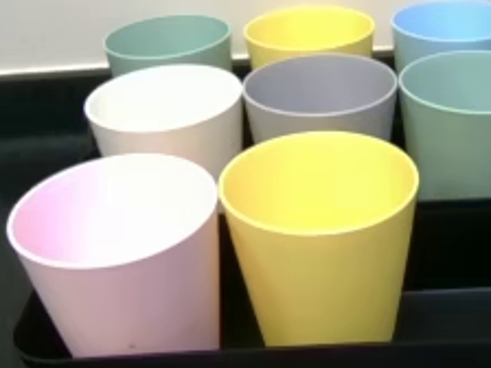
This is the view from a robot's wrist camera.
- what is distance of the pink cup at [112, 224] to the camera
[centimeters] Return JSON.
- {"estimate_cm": 29.1}
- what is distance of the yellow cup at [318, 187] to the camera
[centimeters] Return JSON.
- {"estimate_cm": 30.7}
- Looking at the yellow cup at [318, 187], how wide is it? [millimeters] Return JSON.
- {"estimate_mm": 65}
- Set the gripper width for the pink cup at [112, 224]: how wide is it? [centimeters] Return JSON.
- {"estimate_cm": 6.7}
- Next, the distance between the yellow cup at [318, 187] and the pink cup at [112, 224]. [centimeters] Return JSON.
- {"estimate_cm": 8.7}
